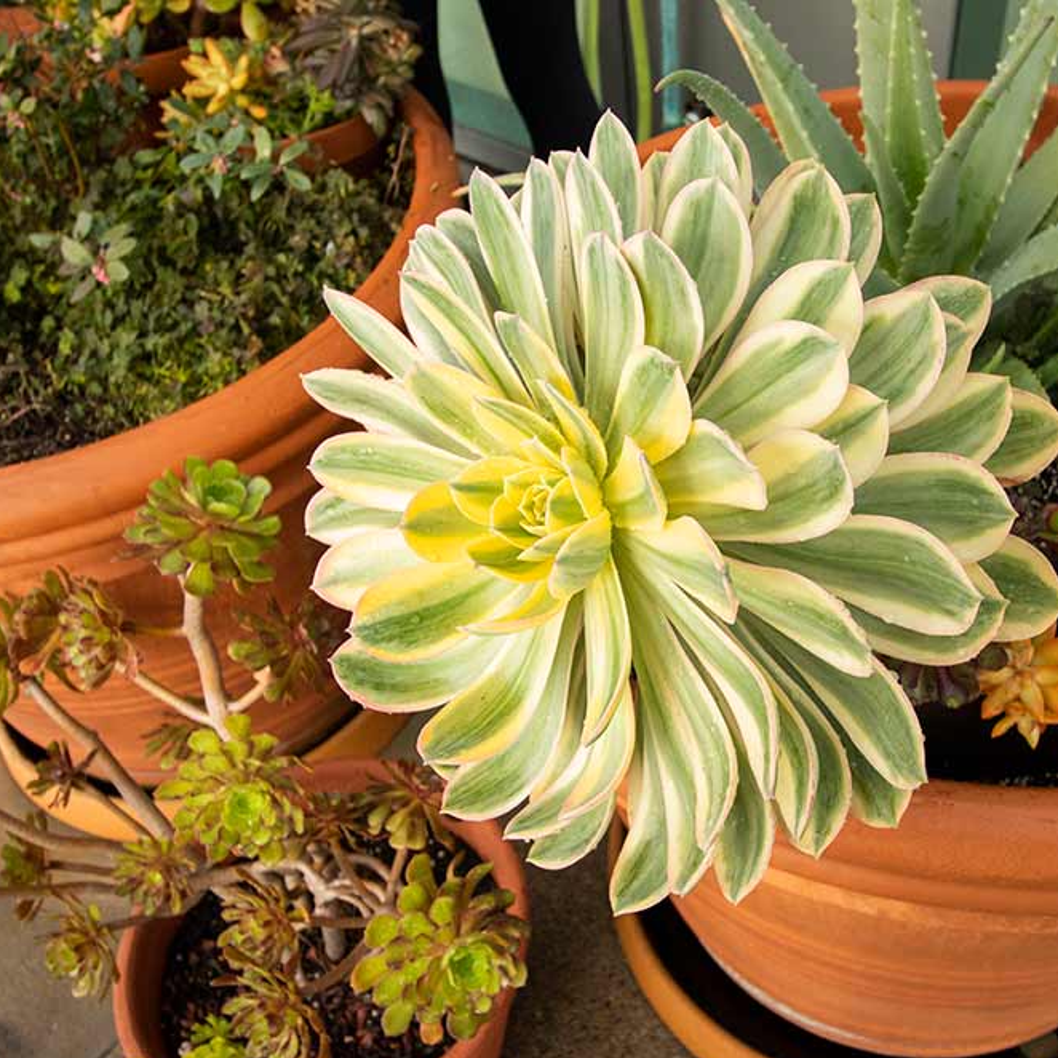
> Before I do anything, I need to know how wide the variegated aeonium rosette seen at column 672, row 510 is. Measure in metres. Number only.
0.260
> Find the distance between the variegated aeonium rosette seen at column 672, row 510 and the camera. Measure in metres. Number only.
0.575
